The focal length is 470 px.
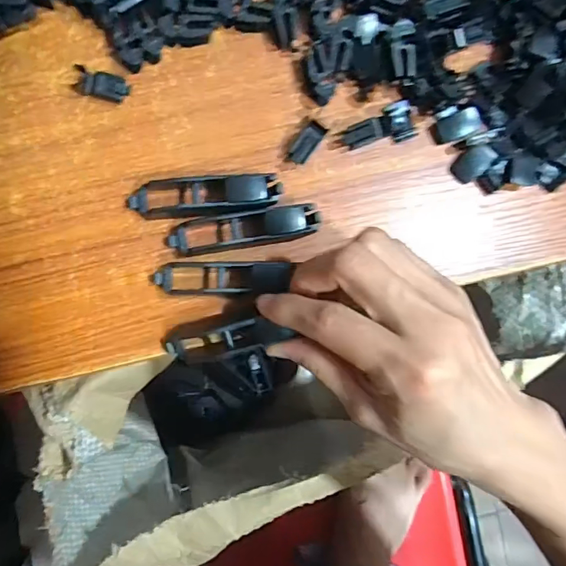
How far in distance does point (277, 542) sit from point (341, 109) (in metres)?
0.423

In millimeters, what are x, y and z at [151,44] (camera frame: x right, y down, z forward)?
(-67, -118, 236)

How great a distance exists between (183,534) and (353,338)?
0.206 m

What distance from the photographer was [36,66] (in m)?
0.234

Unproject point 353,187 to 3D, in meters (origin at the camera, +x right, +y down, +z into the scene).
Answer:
(0.034, -0.049, 0.264)

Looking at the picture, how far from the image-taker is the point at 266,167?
0.255m

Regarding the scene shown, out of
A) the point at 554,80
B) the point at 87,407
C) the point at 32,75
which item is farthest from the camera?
the point at 87,407

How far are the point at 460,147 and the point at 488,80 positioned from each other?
37 millimetres

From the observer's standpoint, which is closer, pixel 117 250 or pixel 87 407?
pixel 117 250

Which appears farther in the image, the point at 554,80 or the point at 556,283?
the point at 556,283

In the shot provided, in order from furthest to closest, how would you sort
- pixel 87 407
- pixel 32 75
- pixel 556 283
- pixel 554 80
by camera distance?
pixel 556 283 → pixel 87 407 → pixel 554 80 → pixel 32 75

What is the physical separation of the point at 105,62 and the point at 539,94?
0.219 meters

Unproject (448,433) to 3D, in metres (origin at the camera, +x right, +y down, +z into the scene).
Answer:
(0.061, 0.058, 0.190)

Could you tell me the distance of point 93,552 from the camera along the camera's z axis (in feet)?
1.007

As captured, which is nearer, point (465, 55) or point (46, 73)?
point (46, 73)

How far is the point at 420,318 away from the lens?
18.8 centimetres

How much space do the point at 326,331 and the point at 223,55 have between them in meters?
0.157

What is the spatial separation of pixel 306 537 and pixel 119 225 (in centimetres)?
39.5

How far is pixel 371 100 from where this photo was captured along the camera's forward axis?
0.875 feet

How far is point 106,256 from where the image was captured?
236 millimetres

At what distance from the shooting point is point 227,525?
0.991 feet

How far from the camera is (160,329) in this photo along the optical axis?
241 millimetres

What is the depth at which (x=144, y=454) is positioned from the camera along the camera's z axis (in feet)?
1.336
